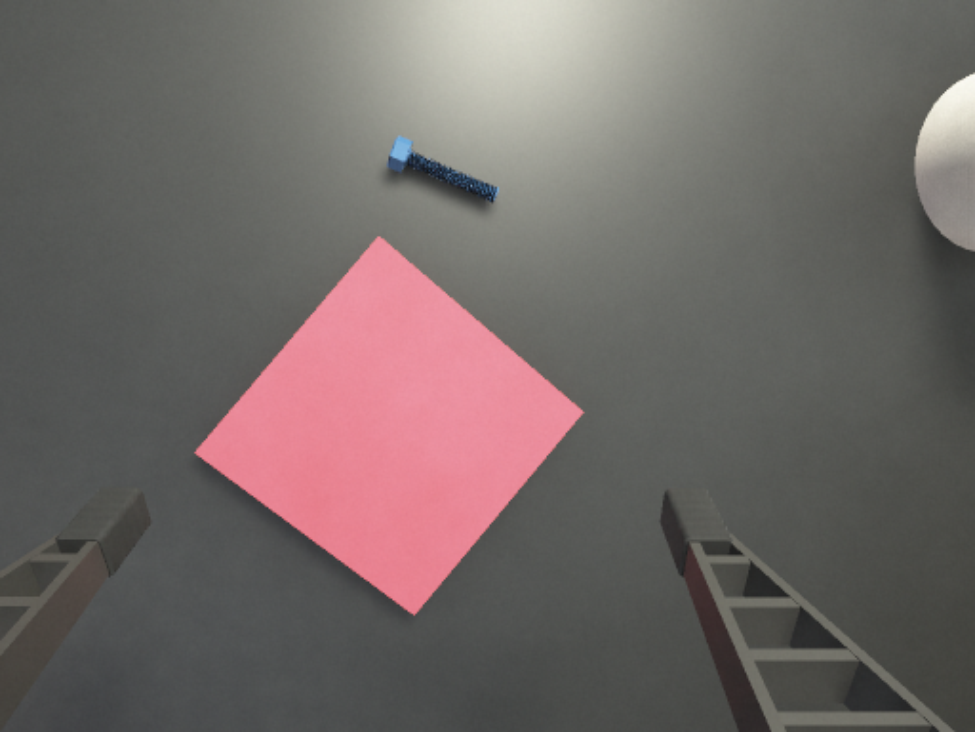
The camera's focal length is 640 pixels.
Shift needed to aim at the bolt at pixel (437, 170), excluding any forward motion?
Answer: Move 0.001 m right and 0.051 m up to align with the bolt at pixel (437, 170).
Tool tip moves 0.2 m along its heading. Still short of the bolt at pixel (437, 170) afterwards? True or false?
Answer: false
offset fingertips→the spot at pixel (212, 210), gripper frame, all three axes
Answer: To get to the spot at pixel (212, 210): 0.071 m left, 0.040 m up and 0.098 m forward.
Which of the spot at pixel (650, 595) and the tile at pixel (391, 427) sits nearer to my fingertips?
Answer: The tile at pixel (391, 427) is the nearer one.
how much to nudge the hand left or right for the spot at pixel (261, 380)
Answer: Something like 0.055 m left.
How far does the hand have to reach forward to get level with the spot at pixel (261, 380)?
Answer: About 0.074 m, forward only.
